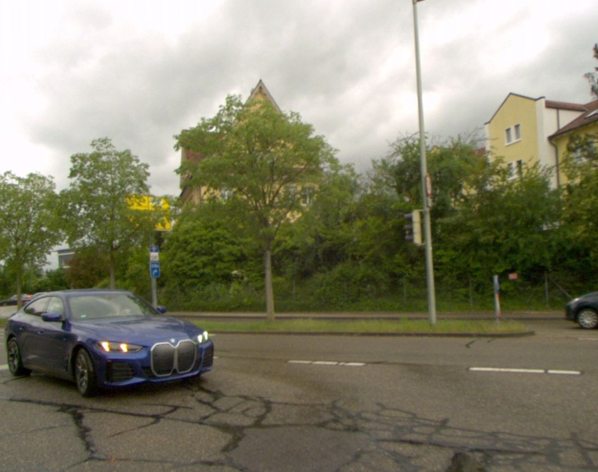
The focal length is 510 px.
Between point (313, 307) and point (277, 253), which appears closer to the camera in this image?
point (313, 307)

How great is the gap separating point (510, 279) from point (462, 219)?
3341mm

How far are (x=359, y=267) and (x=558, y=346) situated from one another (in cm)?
1579

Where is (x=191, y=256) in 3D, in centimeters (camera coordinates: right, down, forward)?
(-664, 137, 3185)

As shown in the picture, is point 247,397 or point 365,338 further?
point 365,338

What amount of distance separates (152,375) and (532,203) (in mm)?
18607

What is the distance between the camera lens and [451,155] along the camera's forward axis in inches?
933

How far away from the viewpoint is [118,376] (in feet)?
21.0

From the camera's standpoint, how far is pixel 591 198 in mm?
19392

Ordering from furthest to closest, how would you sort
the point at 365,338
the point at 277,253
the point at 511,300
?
the point at 277,253
the point at 511,300
the point at 365,338

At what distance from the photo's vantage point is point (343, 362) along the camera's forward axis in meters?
8.73

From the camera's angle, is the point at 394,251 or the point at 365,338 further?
the point at 394,251

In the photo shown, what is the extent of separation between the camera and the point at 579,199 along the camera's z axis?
65.4 ft

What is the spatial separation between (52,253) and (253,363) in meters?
16.2

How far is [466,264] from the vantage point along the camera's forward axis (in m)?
22.3

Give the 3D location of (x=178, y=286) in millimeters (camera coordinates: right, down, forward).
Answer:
(-7712, 3326, 32737)

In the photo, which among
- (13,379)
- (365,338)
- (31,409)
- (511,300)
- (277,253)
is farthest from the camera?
(277,253)

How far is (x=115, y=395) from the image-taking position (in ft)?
21.0

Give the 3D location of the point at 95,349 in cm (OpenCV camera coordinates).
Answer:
(-266, 149, 663)

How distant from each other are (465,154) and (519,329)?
14061mm

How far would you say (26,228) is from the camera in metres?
22.2

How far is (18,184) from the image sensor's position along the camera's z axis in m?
23.6

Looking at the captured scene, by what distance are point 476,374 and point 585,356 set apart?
95.9 inches
